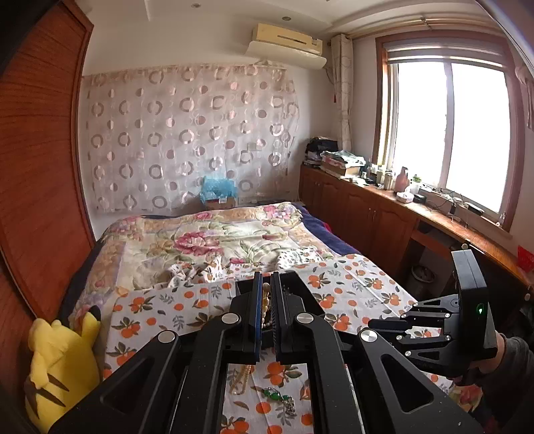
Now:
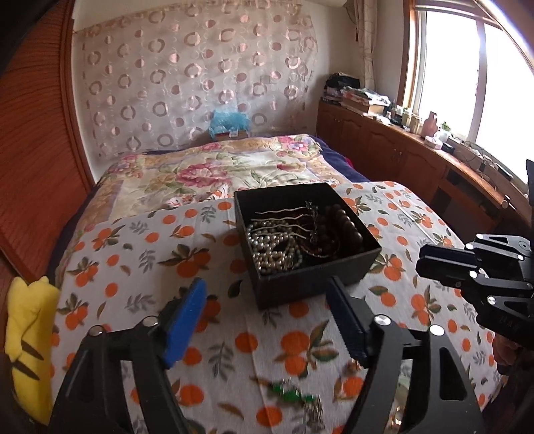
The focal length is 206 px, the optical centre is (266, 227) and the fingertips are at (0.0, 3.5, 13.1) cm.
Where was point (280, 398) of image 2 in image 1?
[269, 397]
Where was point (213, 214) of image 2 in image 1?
[219, 291]
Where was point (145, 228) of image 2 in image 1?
[172, 300]
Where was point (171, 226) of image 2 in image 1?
[191, 299]
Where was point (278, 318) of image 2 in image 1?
[265, 355]
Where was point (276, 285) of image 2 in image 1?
[263, 336]
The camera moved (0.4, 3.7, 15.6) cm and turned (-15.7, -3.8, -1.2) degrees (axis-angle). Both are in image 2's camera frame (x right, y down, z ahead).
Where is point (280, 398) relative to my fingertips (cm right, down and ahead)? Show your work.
Match in image 1: (269, 397)
Lens distortion: too large to triangulate
Depth ≈ 12.7 cm
Right of the camera ≈ 1.2 cm
Down from the camera ≈ 14.3 cm
From the fingertips = (right, down, depth) - fingertips = (1.2, 14.3, 12.7) - (0.0, 3.5, 13.1) = (1.2, 10.8, -0.4) cm
Between the fingers? no
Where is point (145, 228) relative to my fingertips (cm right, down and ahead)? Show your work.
Match in image 1: (172, 300)
Lens distortion: noticeable, but triangulation still works here
Without the rotation = (172, 300) rotated by (15.7, 3.8, 1.2) degrees = (192, 238)
Parallax in x = 192 - 145 = 47 px
Pixels from centre = 192 - 266 = -74 px
Depth = (focal length * move right - pixels from centre * move ahead) / parallax = (206 * 0.4 - (-74) * 15.6) / 47 = (82.4 - (-1154.4)) / 47 = 1236.8 / 47 = 26.3 cm
Right of the camera ≈ -17.7 cm
Down from the camera ≈ 0.2 cm
From the fingertips = (right, down, depth) - fingertips = (-17.7, 0.2, 26.3) - (0.0, 3.5, 13.1) = (-17.7, -3.3, 13.2) cm
Between the fingers? no
